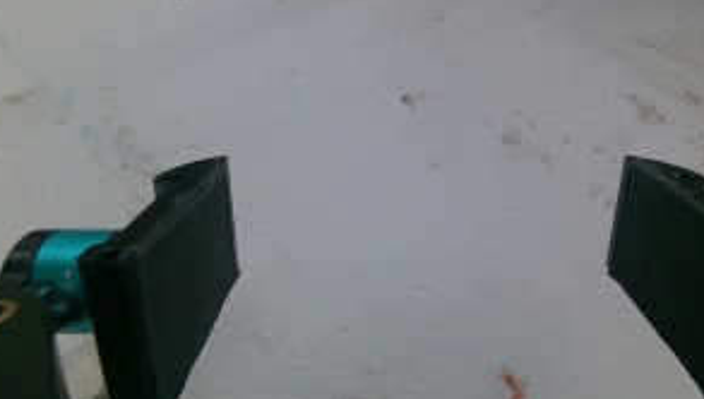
**Question:** How far apart, point to point, are the surface at <200, 181> and the surface at <498, 176>?
**Answer:** 0.149m

**Question:** Which is at less depth: the surface at <253, 66> or the surface at <61, 183>?
**Answer:** the surface at <61, 183>

**Question:** Is the surface at <402, 330> nearer than 0.07m to the camera or not?
**Answer:** no

**Question:** The surface at <568, 354> or the surface at <498, 176>, which one's closer?
**Answer:** the surface at <568, 354>

**Question:** Can you tell me whether the surface at <217, 335> or the surface at <200, 181> is closer to the camera?
**Answer:** the surface at <200, 181>

**Question:** how far apart the surface at <402, 330> and the surface at <217, 335>
**Answer:** 0.058m

